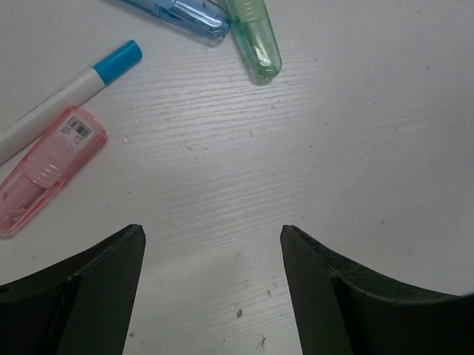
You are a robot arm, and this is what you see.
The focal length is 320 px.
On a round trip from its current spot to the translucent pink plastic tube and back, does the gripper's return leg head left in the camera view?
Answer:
No
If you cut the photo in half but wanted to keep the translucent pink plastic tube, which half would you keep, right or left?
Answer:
Left
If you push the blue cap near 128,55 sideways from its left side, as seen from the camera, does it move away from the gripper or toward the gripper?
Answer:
Toward the gripper
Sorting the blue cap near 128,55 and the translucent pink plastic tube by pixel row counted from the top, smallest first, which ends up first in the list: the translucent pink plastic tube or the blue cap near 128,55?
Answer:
The blue cap
